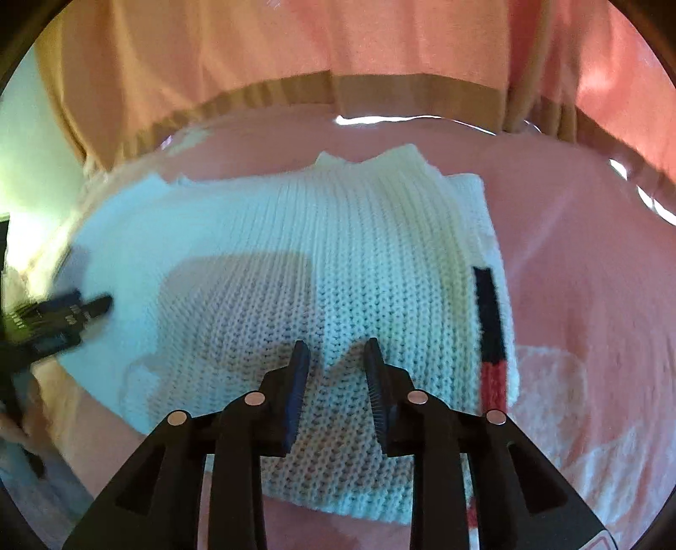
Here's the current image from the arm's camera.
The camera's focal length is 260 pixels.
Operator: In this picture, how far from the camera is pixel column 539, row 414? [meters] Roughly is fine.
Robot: 0.11
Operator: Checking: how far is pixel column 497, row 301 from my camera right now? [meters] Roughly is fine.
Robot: 0.11
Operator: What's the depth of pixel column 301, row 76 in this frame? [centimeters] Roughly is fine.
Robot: 33
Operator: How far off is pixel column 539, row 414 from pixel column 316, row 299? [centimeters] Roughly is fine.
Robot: 15
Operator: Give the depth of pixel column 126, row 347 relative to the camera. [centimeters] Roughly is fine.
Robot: 13
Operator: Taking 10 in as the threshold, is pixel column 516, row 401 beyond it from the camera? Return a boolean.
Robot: False
